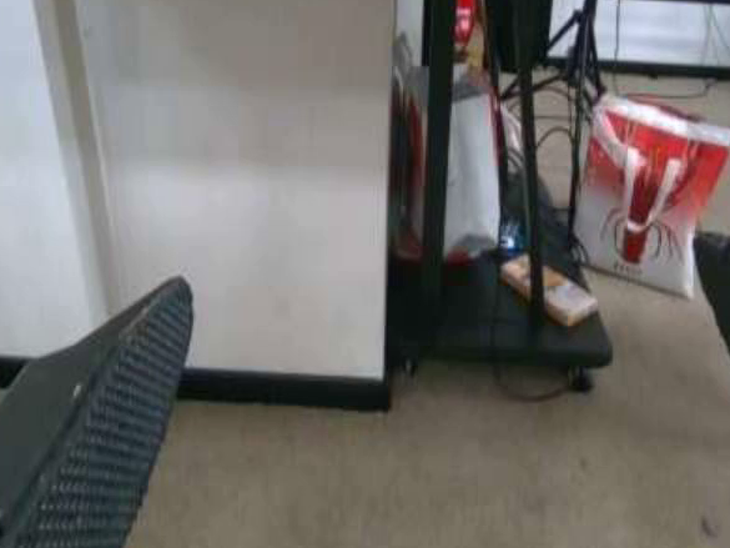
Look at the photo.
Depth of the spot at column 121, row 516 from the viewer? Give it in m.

approx. 0.091 m

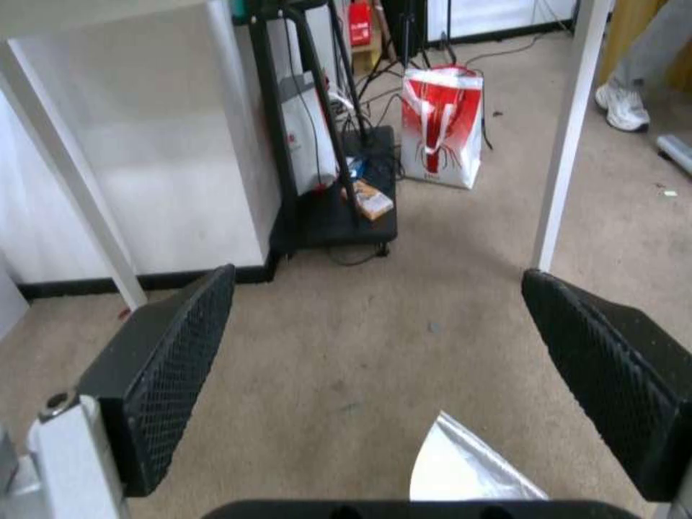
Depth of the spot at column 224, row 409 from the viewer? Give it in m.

approx. 0.836 m

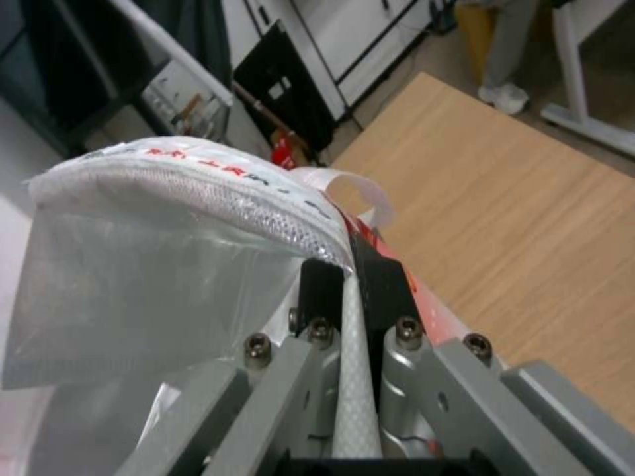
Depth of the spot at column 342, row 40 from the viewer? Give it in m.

approx. 2.628 m

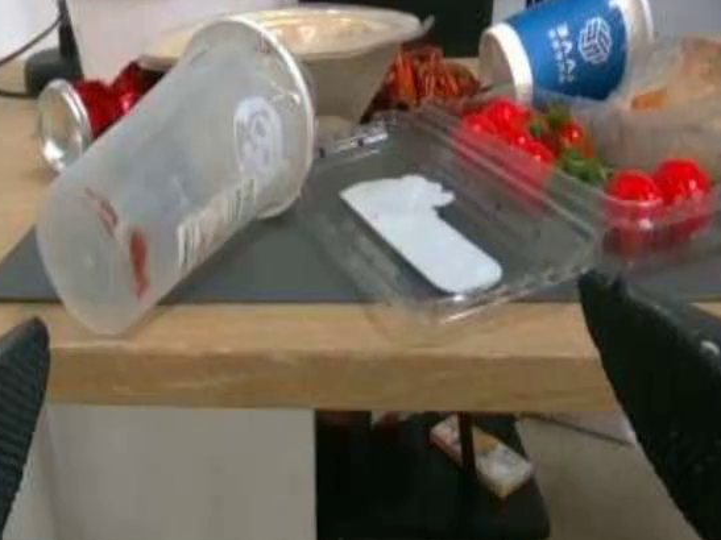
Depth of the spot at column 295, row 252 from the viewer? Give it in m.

approx. 0.327 m

